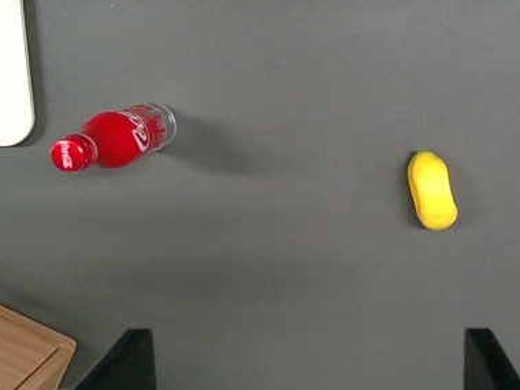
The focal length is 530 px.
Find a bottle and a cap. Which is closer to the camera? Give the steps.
Bottle: at (115, 137), depth ~ 44.9 cm
Cap: at (73, 153), depth ~ 40.4 cm
Comparison: 40.4 < 44.9
Closer to the camera: cap
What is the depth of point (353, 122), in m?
0.584
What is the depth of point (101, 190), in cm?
59.8
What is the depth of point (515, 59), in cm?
57.3
